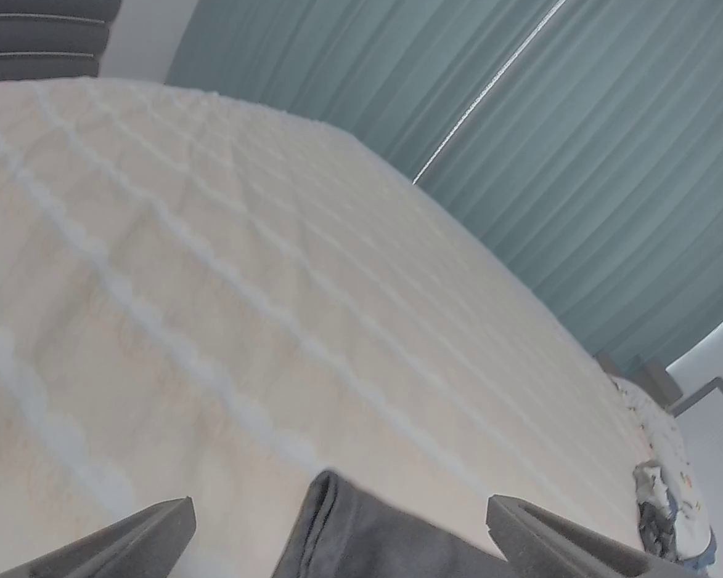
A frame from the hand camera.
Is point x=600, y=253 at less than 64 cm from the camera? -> nope
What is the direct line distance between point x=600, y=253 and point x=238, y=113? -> approx. 159.1 cm
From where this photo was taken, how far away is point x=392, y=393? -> approx. 23.8 cm
